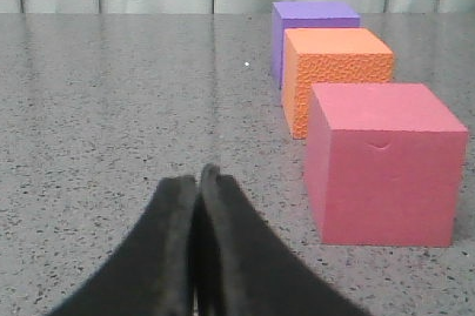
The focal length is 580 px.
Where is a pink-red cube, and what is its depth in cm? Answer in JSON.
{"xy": [387, 145], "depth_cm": 25.4}
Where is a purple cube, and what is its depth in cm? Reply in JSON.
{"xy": [290, 13], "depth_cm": 46.4}
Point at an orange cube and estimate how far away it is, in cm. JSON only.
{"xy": [319, 54], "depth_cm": 36.1}
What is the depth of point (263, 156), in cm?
35.7
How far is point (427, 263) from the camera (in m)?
0.259
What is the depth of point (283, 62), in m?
0.452
